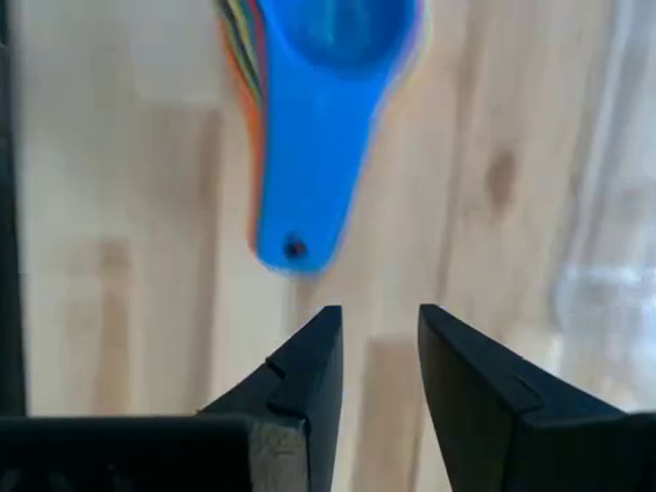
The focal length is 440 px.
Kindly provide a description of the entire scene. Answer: A stack of colourful plastic utensils, resembling measuring spoons or cups with a blue one uppermost, lies on a light wood-grain surface. The dark jaws of a gripper extend into view from the bottom, and a clear, transparent object is partly visible at the right edge. The image is somewhat blurred.
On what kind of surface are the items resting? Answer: A light wooden surface.
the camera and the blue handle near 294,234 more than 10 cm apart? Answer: yes
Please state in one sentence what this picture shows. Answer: The picture shows a robotic or hand-held gripper's dark jaws open near a stack of colourful plastic utensils resembling measuring spoons or cups, with a blue one on top.
